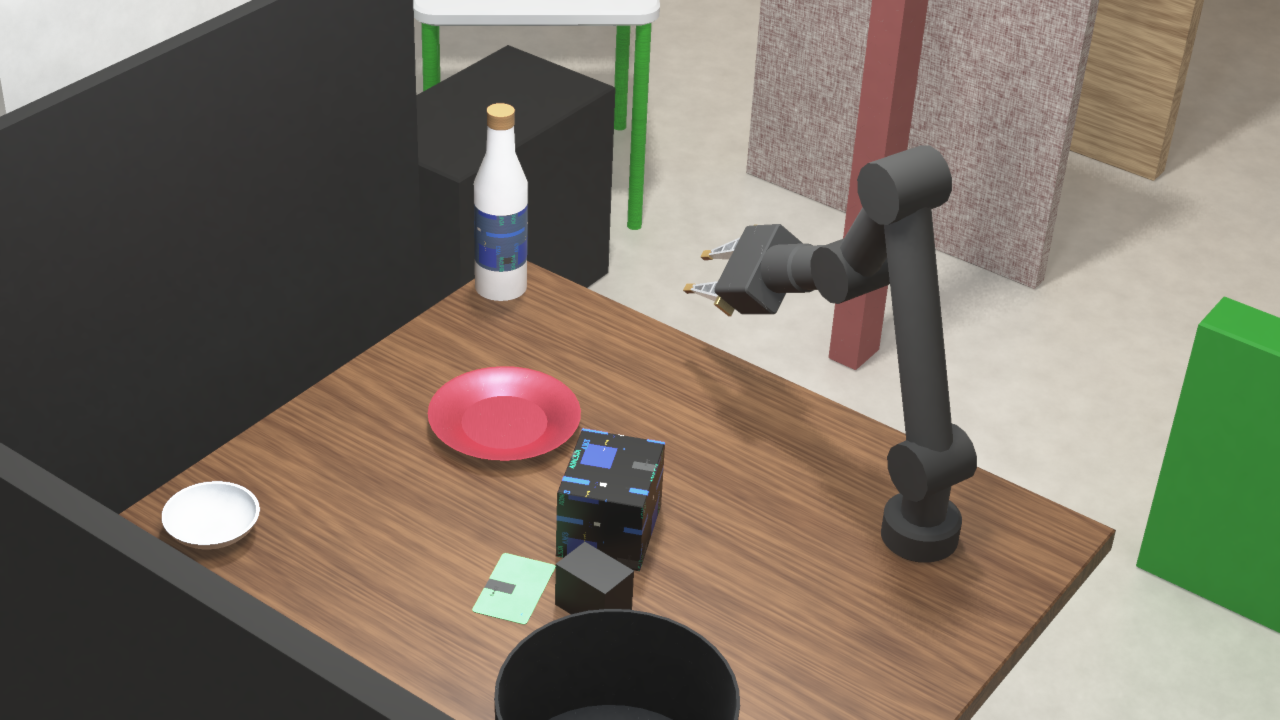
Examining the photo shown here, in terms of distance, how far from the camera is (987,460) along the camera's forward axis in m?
3.193

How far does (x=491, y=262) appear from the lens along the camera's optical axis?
2198 millimetres

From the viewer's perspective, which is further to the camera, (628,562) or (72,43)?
(72,43)

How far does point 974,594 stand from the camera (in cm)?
186.5

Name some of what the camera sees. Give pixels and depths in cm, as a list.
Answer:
- plate (504, 413): 205.4 cm
- bowl (210, 515): 190.5 cm

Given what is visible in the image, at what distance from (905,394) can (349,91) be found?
0.759m

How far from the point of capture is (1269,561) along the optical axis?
9.313 ft

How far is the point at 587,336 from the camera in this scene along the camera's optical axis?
217.9 centimetres

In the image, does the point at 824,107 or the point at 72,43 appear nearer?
the point at 72,43

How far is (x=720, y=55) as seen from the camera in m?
4.302

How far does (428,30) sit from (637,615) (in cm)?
197.3

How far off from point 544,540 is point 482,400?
0.746 ft

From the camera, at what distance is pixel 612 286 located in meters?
3.556

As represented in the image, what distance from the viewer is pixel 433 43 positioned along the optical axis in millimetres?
3446

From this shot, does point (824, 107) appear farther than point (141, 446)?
Yes

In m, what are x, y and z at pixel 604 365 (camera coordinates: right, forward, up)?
(-0.039, 2.137, -0.006)

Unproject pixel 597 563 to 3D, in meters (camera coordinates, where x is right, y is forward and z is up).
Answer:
(-0.039, 1.802, -0.188)

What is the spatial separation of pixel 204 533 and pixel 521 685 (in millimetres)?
411
